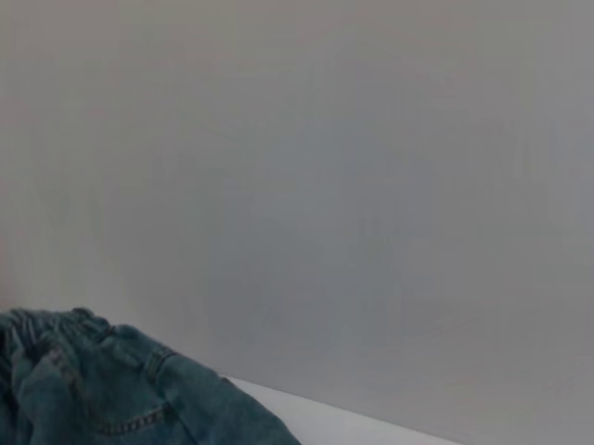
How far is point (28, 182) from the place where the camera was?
693 mm

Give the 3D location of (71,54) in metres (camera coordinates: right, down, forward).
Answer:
(-0.235, -0.172, 0.574)

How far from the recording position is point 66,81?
1.940ft

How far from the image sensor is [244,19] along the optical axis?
43.7cm

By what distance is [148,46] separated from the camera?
0.505 metres

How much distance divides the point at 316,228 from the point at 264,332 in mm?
128

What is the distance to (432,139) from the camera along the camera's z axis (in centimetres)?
37.7

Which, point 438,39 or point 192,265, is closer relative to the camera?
point 438,39

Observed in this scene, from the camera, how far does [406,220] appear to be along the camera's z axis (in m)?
0.404

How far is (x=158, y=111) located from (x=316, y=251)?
0.203m

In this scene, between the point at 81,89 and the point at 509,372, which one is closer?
the point at 509,372

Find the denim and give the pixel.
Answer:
(129,407)

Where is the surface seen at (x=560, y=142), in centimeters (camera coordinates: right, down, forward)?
(15.1, -4.8, 33.4)

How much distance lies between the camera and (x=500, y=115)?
348 mm

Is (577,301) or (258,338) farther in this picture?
(258,338)

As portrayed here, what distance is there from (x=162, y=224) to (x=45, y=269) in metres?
0.259

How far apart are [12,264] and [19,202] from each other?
0.358 feet

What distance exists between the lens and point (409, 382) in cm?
44.1
